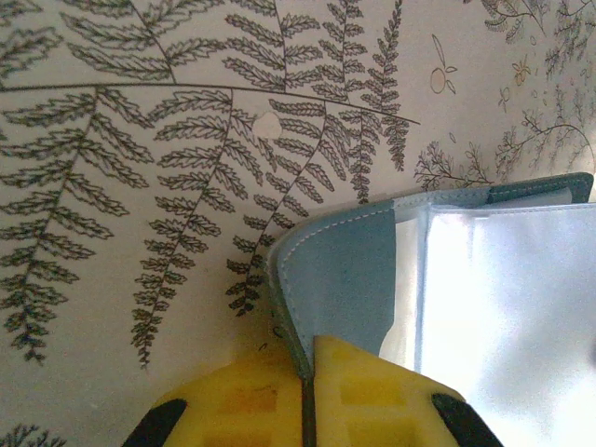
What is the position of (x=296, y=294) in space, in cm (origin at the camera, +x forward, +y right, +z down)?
(8.0, -0.1, 1.5)

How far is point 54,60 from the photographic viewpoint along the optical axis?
0.053m

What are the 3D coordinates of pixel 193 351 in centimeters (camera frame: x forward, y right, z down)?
(7.7, -2.3, 2.7)

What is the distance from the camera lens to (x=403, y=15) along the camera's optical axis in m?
0.100

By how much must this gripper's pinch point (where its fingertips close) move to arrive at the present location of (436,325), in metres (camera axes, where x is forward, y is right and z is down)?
(0.032, 0.045, 0.001)

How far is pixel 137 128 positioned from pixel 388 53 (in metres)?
0.071

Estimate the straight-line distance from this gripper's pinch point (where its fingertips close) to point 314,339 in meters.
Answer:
0.008

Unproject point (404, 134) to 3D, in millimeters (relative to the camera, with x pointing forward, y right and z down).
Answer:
(110, 31, -27)

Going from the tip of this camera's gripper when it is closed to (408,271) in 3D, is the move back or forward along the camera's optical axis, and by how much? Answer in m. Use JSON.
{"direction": "forward", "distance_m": 0.025}

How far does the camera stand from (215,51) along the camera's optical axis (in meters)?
0.069

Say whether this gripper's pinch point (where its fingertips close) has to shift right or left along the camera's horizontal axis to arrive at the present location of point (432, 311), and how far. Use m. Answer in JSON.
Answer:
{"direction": "right", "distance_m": 0.044}

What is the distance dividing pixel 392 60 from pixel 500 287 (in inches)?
3.21

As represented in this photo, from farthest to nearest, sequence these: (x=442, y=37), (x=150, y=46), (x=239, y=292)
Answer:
(x=442, y=37)
(x=239, y=292)
(x=150, y=46)

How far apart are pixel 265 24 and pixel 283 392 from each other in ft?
0.240

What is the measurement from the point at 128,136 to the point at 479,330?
0.121 metres

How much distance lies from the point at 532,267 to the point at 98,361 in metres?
0.127

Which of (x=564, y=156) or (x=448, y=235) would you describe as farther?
(x=564, y=156)

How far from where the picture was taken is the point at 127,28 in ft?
0.192

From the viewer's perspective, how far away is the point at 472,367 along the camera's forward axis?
126 millimetres

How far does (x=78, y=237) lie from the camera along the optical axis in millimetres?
60

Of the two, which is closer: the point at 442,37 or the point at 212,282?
the point at 212,282

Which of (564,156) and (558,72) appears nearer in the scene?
(558,72)

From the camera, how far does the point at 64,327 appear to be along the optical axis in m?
0.061

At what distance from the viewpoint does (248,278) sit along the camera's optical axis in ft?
0.272

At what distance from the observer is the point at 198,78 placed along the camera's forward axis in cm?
6.8

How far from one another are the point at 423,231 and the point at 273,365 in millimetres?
70

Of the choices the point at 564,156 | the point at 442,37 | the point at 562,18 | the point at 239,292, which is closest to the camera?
the point at 239,292
